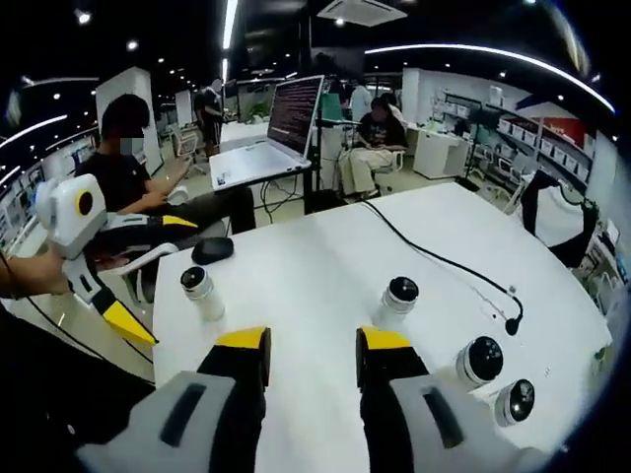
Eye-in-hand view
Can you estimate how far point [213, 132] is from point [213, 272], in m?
About 3.29 m, straight-line.
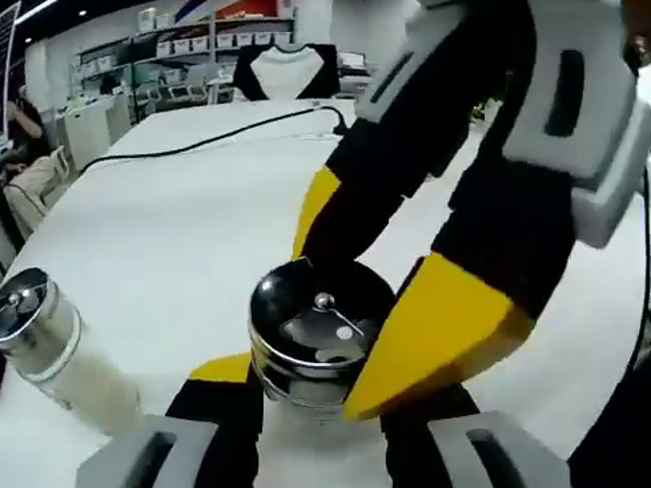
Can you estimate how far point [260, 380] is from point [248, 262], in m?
About 0.14 m, straight-line.
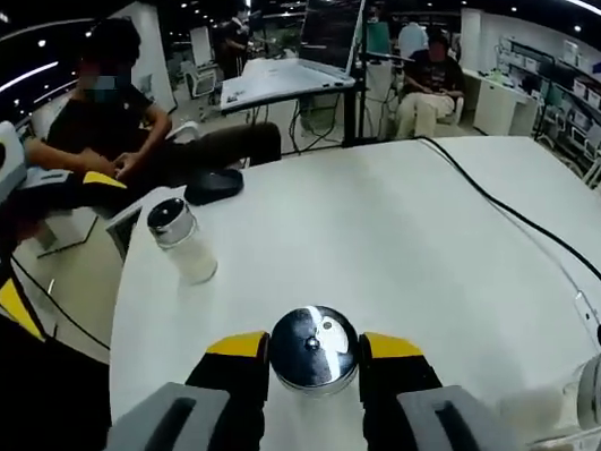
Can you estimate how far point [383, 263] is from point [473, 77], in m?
About 3.54 m, straight-line.
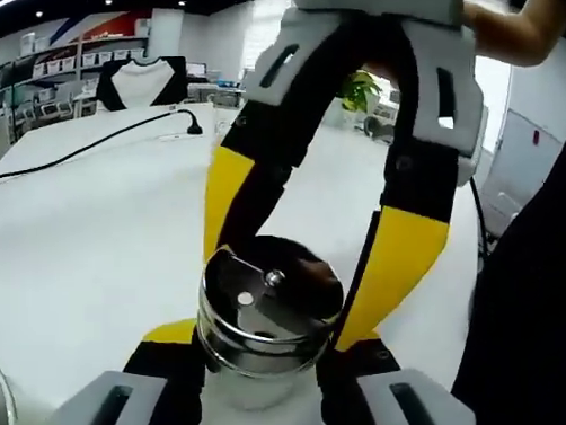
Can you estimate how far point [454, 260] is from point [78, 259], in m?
About 0.41 m, straight-line.
